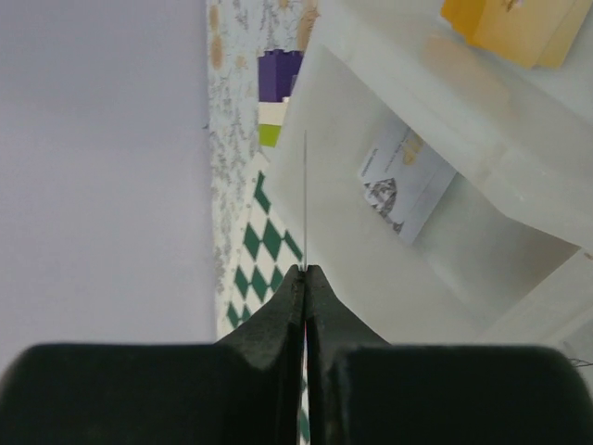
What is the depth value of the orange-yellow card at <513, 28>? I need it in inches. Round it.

7 inches

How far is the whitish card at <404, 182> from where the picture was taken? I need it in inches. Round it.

10 inches

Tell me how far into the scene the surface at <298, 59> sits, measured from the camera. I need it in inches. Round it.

13 inches

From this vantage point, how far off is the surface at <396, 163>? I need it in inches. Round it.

10 inches

